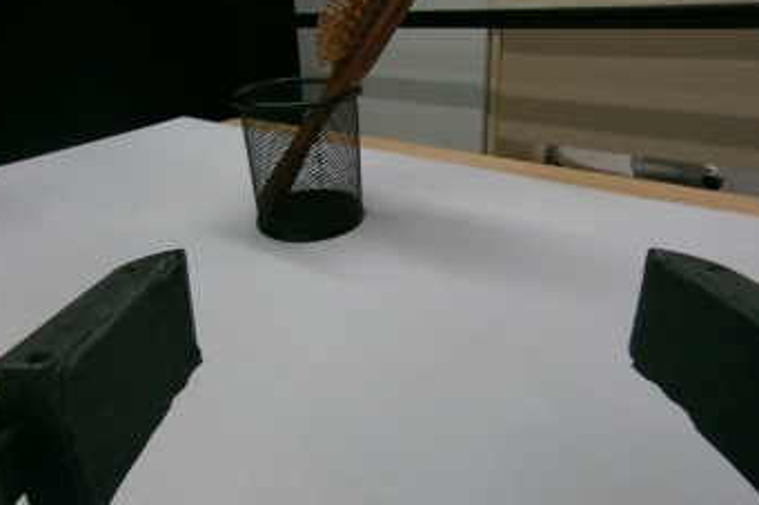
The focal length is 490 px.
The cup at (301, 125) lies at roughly 0.303 metres from the camera.
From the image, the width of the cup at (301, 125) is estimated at 0.074 metres.
